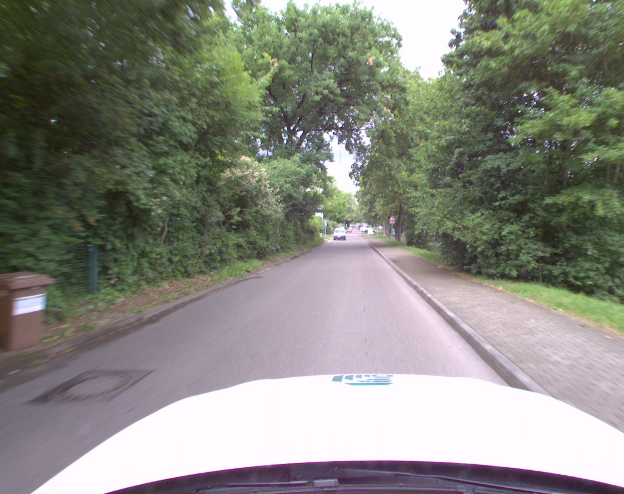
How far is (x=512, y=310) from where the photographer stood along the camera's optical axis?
632 centimetres

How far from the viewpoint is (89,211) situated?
6.44 m

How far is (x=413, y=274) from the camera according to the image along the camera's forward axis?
12520mm

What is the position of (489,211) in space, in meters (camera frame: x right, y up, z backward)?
(5.32, 1.02, -10.58)

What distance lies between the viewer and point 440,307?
6.96 m

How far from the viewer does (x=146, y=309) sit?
7.63 meters

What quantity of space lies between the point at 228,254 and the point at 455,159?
842cm

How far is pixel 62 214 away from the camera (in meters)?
5.82

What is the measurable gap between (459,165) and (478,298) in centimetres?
619

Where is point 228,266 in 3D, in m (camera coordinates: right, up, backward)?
(-2.73, -0.63, -13.36)

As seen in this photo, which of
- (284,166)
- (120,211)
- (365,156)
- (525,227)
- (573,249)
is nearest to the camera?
(120,211)

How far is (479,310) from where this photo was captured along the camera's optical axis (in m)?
6.55

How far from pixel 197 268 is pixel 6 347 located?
20.1 ft

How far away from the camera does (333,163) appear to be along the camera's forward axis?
23.7 m

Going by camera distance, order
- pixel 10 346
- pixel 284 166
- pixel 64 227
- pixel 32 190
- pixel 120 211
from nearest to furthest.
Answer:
pixel 10 346, pixel 32 190, pixel 64 227, pixel 120 211, pixel 284 166

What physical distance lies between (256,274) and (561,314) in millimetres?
10657

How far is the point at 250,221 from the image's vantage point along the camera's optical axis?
16.4m

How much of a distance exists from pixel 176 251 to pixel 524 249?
9.36 m

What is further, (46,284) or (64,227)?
(64,227)

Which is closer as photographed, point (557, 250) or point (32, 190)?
point (32, 190)

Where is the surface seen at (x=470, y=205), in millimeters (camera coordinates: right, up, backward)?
(5179, 1333, -11583)

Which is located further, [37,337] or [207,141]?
[207,141]

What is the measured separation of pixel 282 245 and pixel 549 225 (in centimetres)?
1338
